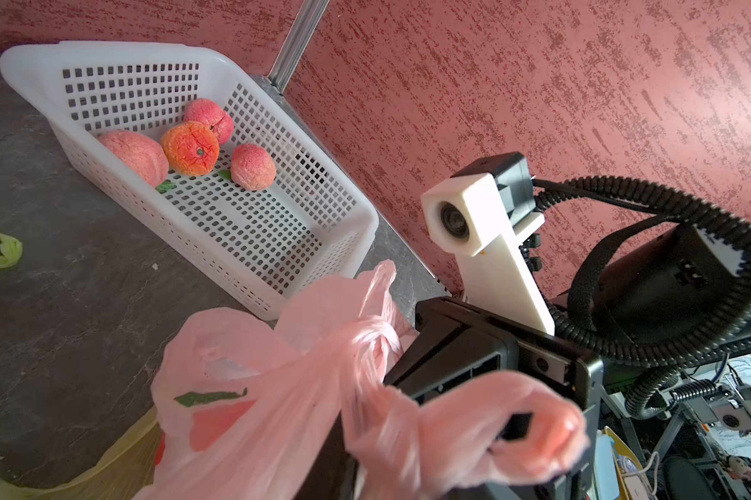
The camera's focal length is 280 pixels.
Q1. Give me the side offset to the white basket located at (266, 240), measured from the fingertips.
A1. Left 0.194 meters.

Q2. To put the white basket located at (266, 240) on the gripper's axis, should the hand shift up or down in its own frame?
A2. Down.

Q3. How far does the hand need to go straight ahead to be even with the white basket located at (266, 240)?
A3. 0.328 meters.

